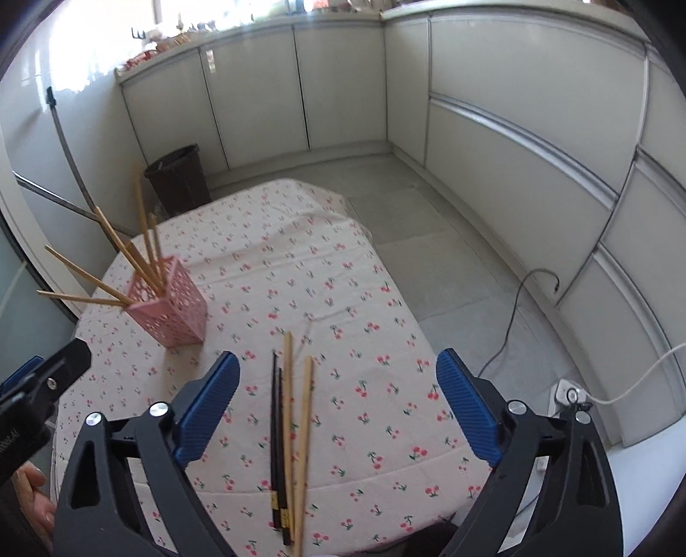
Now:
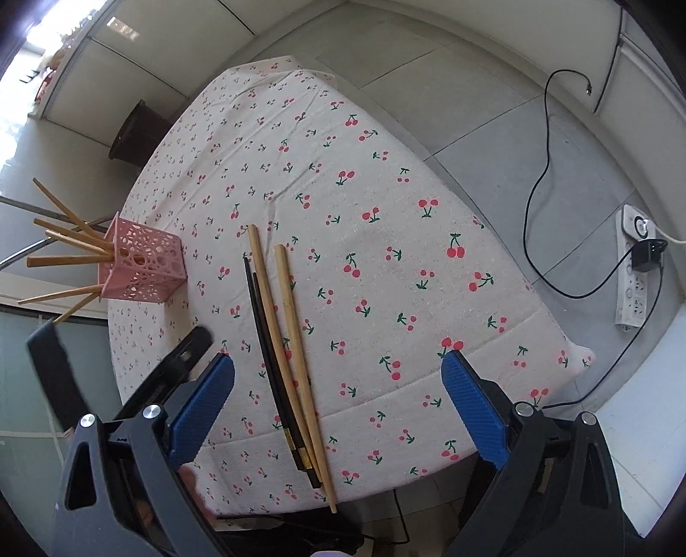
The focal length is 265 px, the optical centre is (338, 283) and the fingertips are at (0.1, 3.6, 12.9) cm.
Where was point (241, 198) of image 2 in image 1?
[282, 306]
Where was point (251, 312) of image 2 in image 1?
[268, 396]
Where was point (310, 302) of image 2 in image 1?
[323, 404]
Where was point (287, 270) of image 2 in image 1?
[311, 376]
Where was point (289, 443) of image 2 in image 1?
[272, 503]
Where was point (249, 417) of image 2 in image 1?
[232, 475]
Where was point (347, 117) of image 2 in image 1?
[383, 284]
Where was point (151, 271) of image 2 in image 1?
[184, 321]
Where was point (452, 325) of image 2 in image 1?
[422, 439]
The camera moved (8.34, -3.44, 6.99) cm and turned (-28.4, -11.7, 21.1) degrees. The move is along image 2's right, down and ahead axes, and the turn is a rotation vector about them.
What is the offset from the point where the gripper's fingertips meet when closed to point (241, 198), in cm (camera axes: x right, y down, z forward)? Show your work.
Match in image 1: (282, 306)
Lens distortion: too large to triangulate
Depth ~ 26.0 cm
Right of the camera ~ -10.4 cm
Down from the camera ~ -9.2 cm
From the fingertips = (right, down, depth) - fingertips = (-10.4, -9.2, 26.0) - (0.1, 3.6, 12.9) = (-10.5, -12.8, 13.1) cm
Between the fingers? no
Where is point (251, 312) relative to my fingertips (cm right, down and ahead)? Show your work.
Match in image 1: (268, 396)
Lens distortion: small
With the camera's turn undone = (268, 396) rotated by (28.4, 11.7, -21.1) degrees = (345, 266)
Parallax in x = 345 - 251 = 94 px
Pixels from centre = 345 - 338 = 7 px
Depth = (focal length * move right - pixels from centre * move ahead) / parallax = (265 * 8.34 - 7 * 6.99) / 94 = (2210.1 - 48.93) / 94 = 2161.17 / 94 = 23.0 cm
Right of the camera ~ -7.9 cm
Down from the camera ~ 2.6 cm
From the fingertips = (right, down, depth) - fingertips = (-7.9, 2.6, 23.0) - (0.1, 3.6, 12.9) = (-8.0, -1.0, 10.1) cm
Between the fingers? no
